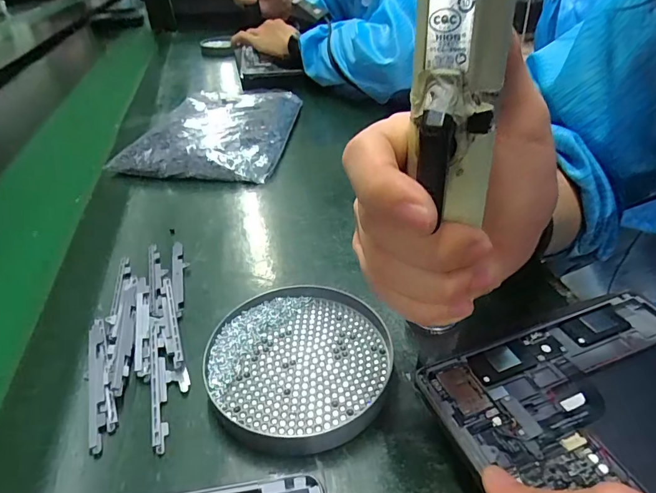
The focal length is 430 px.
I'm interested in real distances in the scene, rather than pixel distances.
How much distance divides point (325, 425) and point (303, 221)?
217mm

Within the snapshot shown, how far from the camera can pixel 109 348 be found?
0.287 metres

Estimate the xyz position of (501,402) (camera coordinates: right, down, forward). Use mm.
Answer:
(91, 82, 227)

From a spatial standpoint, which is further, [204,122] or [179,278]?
[204,122]

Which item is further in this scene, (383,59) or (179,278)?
(383,59)

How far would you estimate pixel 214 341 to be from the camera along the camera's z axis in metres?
0.279

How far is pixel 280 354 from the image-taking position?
280 millimetres

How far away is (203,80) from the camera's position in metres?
0.859

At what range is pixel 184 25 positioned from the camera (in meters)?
1.311

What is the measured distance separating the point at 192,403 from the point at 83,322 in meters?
0.114

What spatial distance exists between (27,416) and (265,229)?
22.5cm

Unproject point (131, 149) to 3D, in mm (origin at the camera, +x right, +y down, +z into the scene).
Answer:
(-223, -110, 489)

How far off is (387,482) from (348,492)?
0.068 feet

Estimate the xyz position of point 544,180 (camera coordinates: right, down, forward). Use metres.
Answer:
(0.093, -0.028, 0.185)

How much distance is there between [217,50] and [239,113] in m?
0.472

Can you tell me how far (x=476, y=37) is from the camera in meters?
0.133

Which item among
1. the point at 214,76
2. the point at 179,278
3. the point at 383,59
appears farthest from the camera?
the point at 214,76

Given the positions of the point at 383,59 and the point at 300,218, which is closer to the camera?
the point at 300,218

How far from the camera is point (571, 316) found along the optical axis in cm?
27.1

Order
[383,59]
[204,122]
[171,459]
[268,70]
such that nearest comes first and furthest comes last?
[171,459] → [204,122] → [383,59] → [268,70]

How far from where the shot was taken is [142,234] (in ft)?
1.321

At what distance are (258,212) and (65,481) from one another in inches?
10.56

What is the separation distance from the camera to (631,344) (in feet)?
0.840
